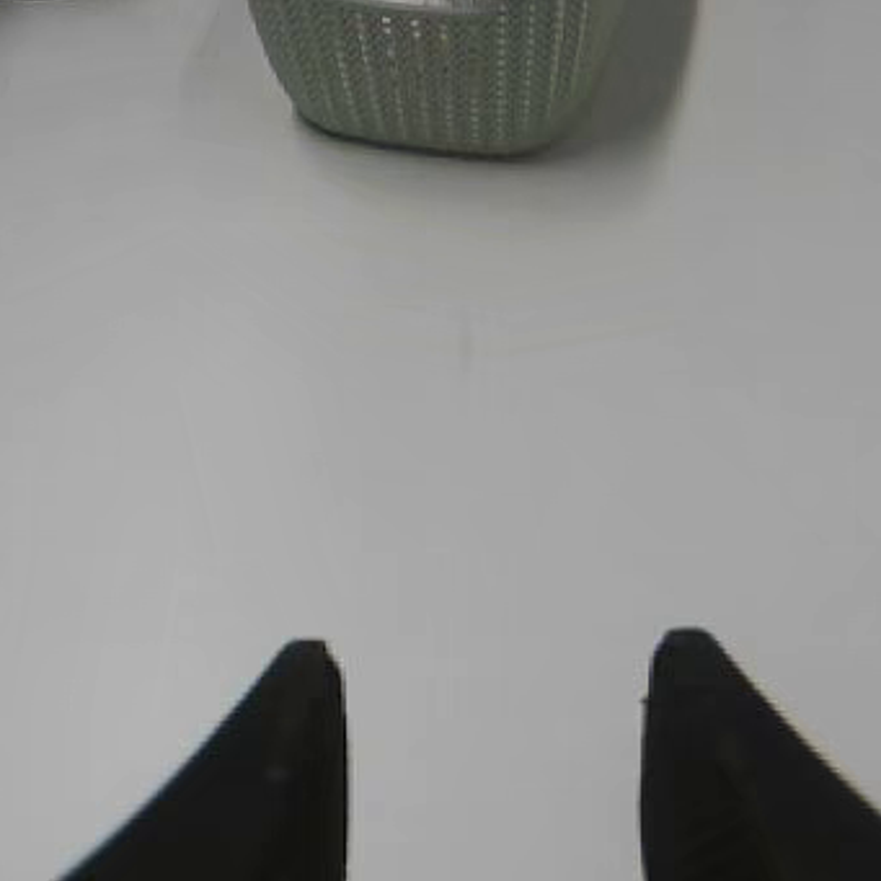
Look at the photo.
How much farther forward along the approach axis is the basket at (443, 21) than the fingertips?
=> 378 mm
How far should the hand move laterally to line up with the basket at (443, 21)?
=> left 14 mm
